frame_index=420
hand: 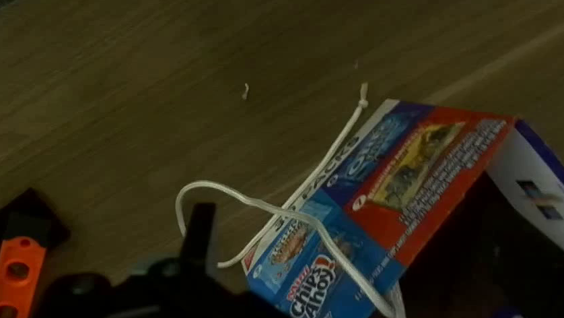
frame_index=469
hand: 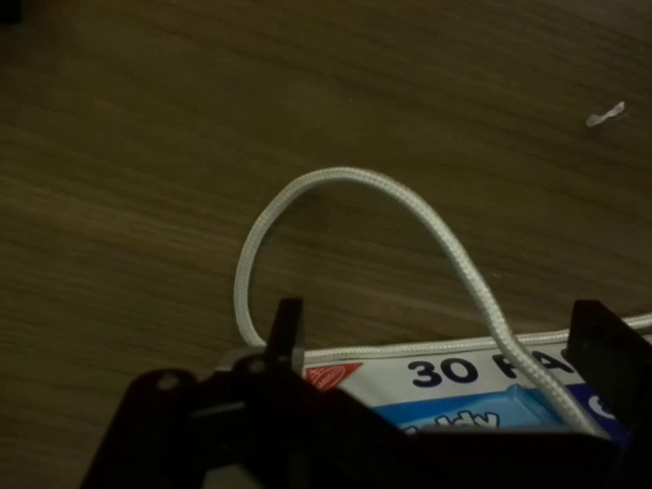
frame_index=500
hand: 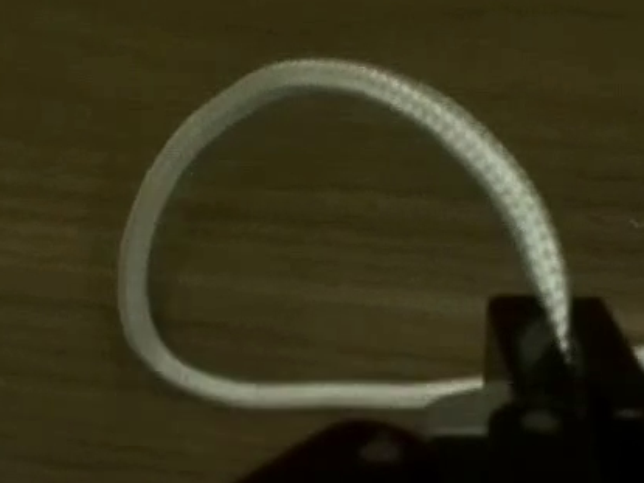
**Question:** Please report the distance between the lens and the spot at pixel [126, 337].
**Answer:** 27.1cm

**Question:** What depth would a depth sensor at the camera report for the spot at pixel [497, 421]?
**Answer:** 12.8cm

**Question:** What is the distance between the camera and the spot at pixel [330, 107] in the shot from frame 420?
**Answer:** 53.3cm

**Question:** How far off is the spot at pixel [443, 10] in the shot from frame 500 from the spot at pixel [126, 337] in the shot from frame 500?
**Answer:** 10.6cm

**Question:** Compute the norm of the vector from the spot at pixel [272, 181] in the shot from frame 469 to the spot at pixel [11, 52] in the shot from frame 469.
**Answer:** 11.1cm

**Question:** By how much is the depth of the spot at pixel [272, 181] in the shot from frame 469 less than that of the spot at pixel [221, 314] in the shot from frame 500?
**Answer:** 4.7cm

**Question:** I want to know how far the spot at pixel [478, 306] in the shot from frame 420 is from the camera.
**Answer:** 54.6cm

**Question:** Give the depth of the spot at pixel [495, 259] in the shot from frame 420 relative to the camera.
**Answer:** 15.5cm

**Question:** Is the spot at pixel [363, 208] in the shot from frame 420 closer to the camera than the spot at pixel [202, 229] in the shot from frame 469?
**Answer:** No

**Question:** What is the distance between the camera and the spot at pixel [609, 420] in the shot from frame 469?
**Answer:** 20.5cm

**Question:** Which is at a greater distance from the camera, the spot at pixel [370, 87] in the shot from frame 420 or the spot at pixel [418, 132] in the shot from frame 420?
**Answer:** The spot at pixel [370, 87] in the shot from frame 420

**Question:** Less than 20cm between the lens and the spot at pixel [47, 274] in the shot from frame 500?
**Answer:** No

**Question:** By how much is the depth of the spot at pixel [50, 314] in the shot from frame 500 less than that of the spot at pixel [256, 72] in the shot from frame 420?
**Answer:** 24.5cm

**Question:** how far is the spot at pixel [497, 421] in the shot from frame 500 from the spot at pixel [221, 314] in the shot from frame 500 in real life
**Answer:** 15.0cm

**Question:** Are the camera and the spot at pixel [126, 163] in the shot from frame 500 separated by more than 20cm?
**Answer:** Yes

